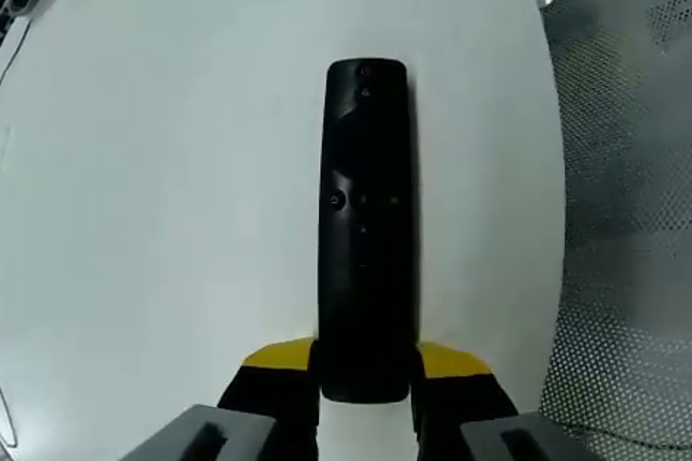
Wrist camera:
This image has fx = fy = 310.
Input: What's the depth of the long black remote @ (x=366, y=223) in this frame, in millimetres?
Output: Somewhere near 114 millimetres.
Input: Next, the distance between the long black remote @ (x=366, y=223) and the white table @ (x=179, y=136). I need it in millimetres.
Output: The distance is about 119 millimetres.
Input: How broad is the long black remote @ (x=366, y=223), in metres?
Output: 0.038 metres, roughly.
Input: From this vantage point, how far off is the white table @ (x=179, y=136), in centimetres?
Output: Maybe 14.9 centimetres.
